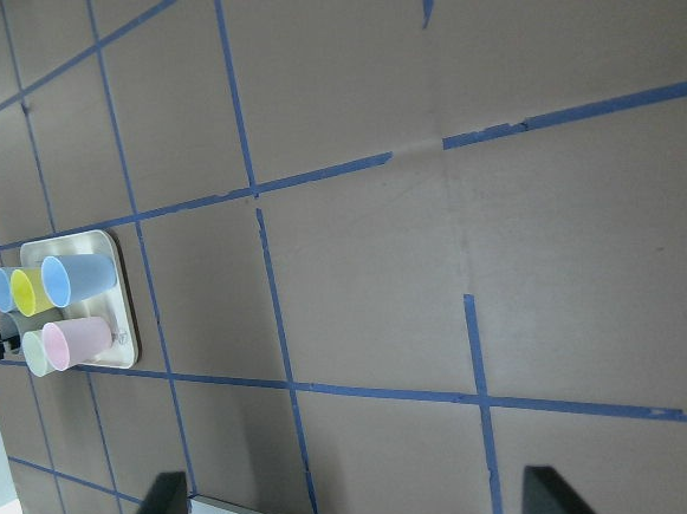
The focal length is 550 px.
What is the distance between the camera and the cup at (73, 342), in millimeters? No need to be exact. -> 841 mm
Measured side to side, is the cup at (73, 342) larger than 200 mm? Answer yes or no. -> no
